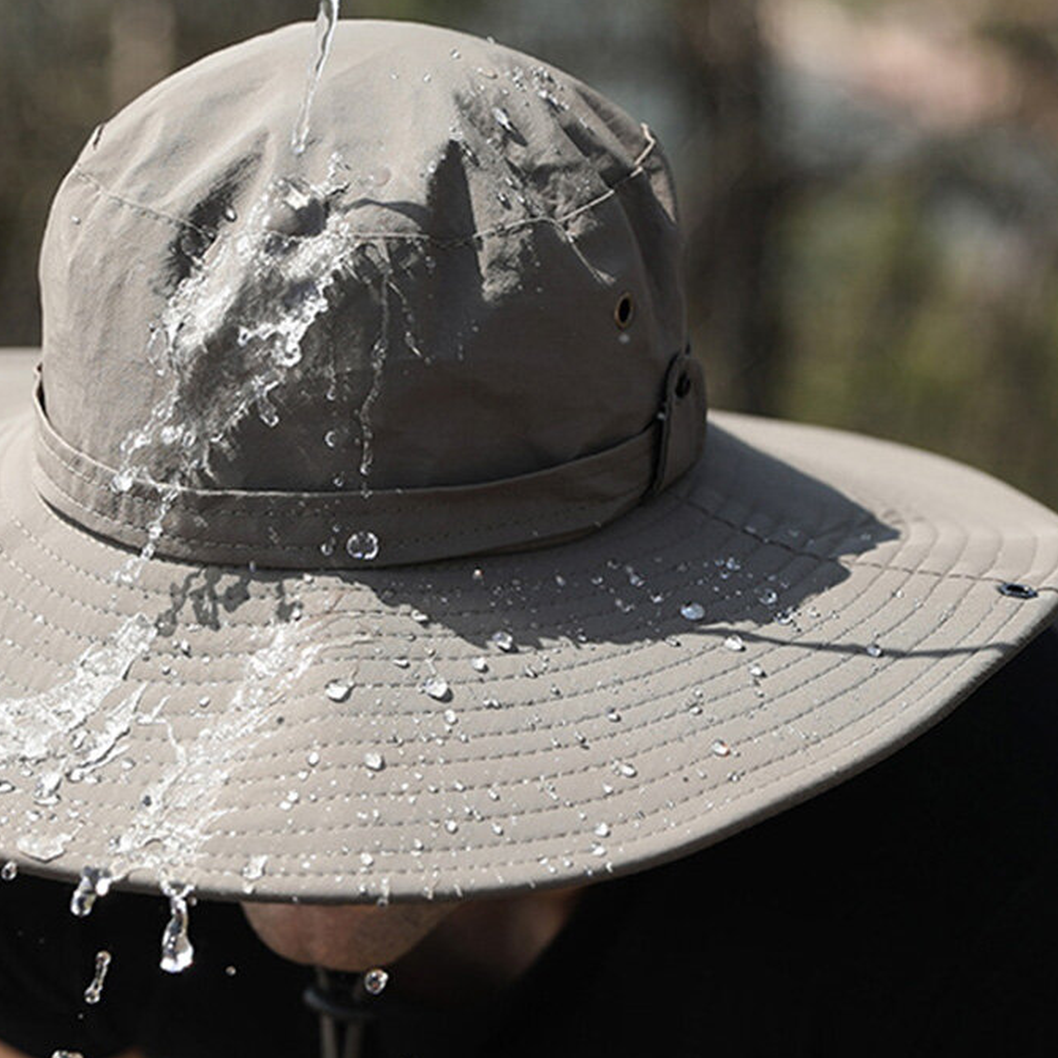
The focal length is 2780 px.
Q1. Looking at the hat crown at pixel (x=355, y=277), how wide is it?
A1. My estimate is 16.7 centimeters.

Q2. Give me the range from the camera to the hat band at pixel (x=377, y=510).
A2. 73.1 centimeters.

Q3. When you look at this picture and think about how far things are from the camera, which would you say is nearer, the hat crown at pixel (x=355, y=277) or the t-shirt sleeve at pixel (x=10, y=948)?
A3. Going with the hat crown.

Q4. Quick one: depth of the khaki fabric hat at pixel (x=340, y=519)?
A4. I'd estimate 73.1 centimeters.

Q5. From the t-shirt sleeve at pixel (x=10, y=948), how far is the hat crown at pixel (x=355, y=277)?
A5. My estimate is 34.0 centimeters.

